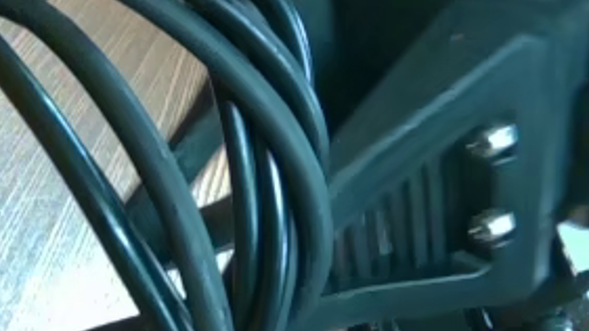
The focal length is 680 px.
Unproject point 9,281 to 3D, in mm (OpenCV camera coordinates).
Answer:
(-112, 46, 255)

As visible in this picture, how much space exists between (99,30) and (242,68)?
33.7cm

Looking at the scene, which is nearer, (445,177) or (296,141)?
(296,141)

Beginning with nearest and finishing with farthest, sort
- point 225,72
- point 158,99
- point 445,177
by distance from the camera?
point 225,72 → point 445,177 → point 158,99

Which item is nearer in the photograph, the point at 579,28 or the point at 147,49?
the point at 579,28

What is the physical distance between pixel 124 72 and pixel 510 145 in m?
0.305

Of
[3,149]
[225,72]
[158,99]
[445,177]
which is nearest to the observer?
[225,72]

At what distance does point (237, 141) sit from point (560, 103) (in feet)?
0.260

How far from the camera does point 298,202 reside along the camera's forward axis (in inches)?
3.53

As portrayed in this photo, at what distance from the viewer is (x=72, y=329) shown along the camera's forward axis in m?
0.273

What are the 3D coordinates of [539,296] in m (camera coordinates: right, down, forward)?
(0.160, 0.087, 0.464)

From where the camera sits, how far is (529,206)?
14.3 centimetres

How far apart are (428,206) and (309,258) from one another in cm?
4.4

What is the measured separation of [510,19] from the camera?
130 mm

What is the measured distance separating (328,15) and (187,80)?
0.311 metres

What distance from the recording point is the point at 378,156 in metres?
0.120

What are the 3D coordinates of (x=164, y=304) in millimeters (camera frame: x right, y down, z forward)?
(-15, 16, 79)

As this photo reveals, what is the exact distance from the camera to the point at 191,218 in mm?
78

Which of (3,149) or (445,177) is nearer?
(445,177)

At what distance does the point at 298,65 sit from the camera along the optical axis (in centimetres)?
8.7

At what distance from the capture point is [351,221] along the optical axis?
0.121 metres

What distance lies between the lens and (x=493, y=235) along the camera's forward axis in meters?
0.141

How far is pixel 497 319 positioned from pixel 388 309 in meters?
0.382
